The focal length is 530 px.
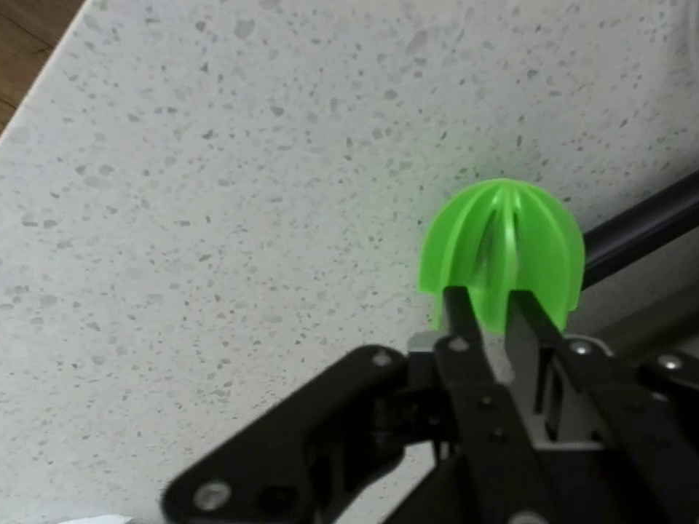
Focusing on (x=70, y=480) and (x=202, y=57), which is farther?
(x=70, y=480)

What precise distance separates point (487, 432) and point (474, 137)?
132mm

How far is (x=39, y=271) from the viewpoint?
19.6 centimetres

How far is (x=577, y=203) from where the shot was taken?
0.725 feet

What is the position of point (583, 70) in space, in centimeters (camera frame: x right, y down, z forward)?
(8.4, -6.9, 18.7)

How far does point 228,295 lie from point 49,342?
69 mm

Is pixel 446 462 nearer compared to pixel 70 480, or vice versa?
pixel 446 462

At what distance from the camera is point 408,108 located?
184 millimetres

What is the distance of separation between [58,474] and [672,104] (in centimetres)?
31.2

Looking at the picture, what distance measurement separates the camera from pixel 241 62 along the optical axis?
0.17 m

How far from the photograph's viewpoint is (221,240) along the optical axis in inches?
7.93

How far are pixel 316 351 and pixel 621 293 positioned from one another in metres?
0.15

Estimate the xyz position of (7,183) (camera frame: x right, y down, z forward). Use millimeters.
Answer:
(-106, -25, 176)

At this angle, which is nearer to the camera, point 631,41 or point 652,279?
point 631,41

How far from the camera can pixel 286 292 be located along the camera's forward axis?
221mm

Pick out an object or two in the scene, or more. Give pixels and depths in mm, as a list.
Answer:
- black handle (671, 212): 203 mm

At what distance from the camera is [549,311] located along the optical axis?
17.1 centimetres

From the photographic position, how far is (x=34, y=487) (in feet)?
0.86
